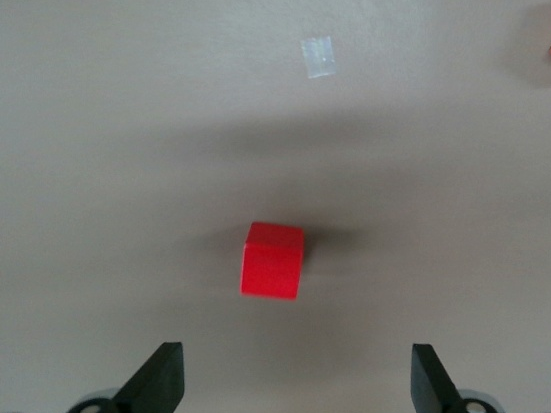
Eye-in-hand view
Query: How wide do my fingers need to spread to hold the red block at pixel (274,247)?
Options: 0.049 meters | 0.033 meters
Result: 0.049 meters
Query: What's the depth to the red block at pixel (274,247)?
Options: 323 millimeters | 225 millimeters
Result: 323 millimeters
